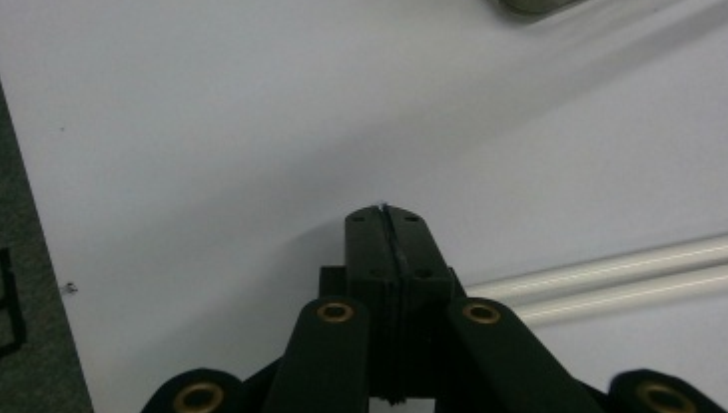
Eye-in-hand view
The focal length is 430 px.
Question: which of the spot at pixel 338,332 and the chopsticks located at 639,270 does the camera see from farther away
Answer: chopsticks located at 639,270

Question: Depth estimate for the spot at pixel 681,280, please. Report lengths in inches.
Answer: 4.7

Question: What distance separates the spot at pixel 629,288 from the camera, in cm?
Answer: 11.8

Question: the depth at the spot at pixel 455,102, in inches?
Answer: 5.5

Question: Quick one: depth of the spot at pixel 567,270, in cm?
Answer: 12.0

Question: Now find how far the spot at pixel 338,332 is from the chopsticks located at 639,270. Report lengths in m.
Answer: 0.096

